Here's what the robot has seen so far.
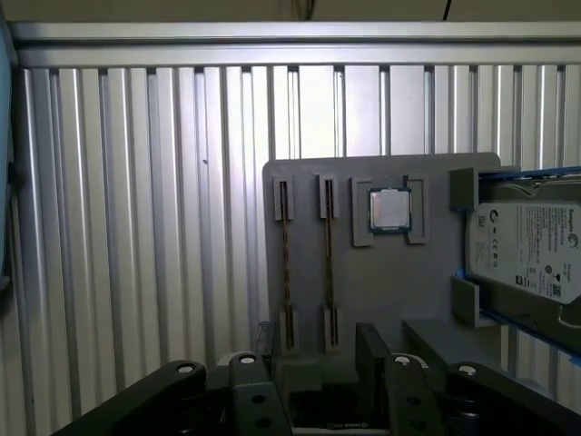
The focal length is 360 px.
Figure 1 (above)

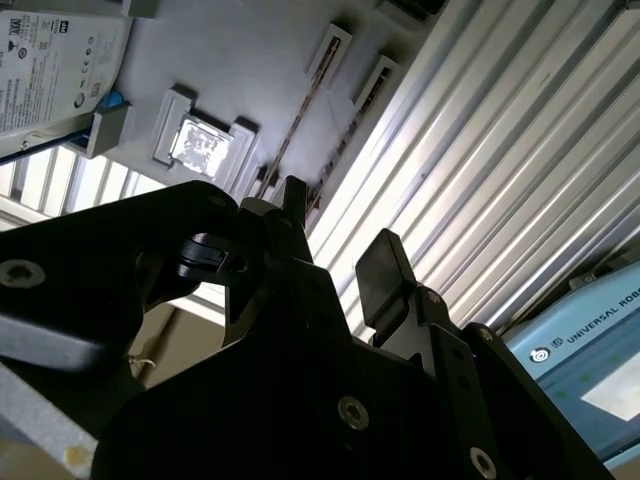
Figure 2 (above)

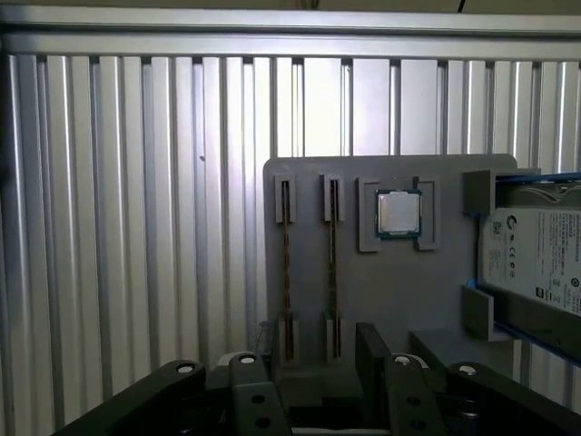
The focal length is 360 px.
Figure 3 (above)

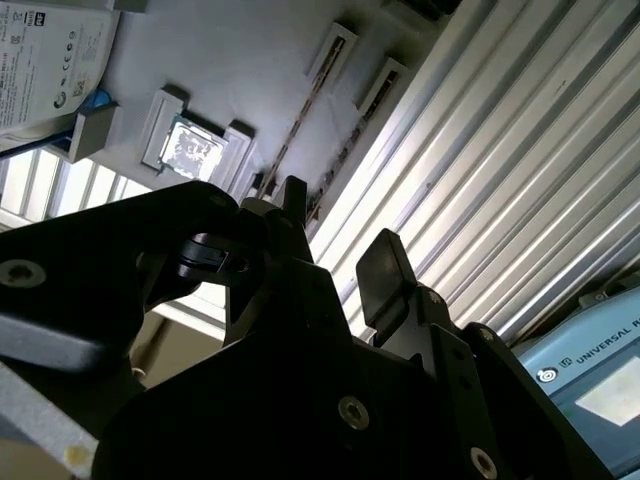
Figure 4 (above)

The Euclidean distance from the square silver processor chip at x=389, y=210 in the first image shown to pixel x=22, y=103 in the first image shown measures 0.318m.
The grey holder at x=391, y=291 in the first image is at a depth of 0.312m.
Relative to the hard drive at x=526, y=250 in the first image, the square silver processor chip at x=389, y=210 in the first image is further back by 0.062m.
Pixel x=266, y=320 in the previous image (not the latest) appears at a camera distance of 0.297m.
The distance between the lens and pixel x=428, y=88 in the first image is 0.312m.
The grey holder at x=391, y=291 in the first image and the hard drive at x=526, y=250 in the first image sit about 0.111m from each other.
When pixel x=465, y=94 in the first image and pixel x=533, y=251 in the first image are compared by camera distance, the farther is pixel x=465, y=94 in the first image.
